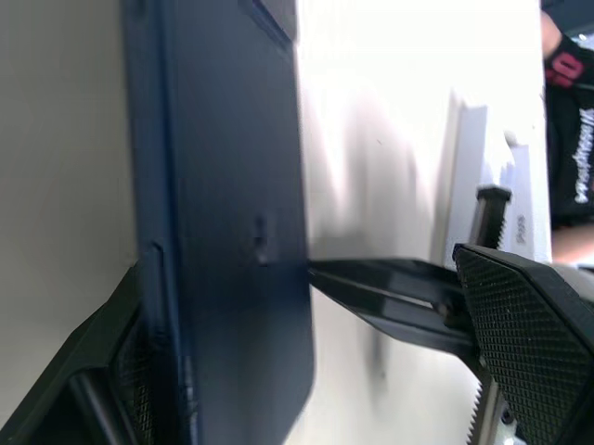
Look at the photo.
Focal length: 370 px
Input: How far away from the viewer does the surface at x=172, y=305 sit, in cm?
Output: It's about 6.3 cm away.
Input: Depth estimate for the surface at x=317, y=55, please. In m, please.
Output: Roughly 0.145 m.
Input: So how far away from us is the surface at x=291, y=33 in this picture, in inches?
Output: I'd estimate 4.9 in.
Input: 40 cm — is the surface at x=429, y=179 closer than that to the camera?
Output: yes
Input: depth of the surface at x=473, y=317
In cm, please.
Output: Around 9.2 cm.
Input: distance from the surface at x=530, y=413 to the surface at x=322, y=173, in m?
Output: About 0.100 m apart.
